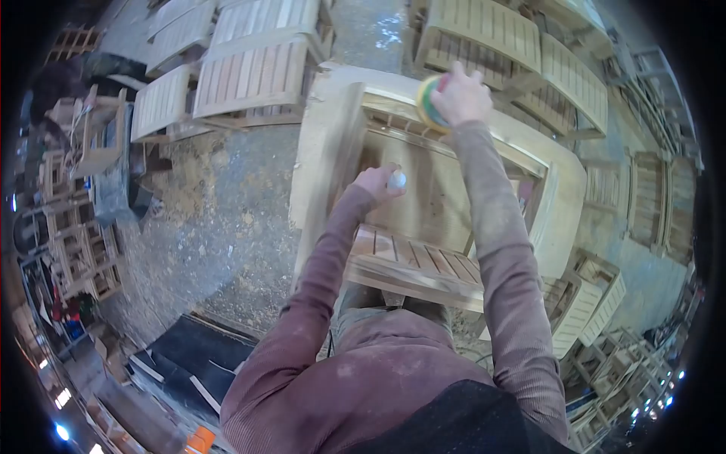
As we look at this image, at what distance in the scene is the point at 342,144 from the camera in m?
0.405

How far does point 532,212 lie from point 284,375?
0.537 metres

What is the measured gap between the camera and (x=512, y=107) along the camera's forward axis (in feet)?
3.037

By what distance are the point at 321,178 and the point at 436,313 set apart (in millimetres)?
435

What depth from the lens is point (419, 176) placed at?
27.31 inches

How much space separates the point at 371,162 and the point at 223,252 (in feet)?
3.895

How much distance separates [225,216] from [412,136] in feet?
3.891

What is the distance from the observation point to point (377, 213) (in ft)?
2.403

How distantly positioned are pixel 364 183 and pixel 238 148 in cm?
113.4

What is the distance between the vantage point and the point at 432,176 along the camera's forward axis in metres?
0.690

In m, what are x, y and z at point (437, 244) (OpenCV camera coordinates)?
(0.263, 0.049, 0.717)

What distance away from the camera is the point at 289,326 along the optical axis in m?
0.292

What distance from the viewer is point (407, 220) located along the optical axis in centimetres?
72.3

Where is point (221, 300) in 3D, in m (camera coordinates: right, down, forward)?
(-0.988, 0.527, 1.451)

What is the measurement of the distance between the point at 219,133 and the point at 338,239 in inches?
50.46

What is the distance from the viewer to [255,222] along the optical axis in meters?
1.281

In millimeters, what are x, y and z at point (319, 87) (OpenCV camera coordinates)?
(-117, -457, 645)

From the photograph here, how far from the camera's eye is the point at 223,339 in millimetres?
1335
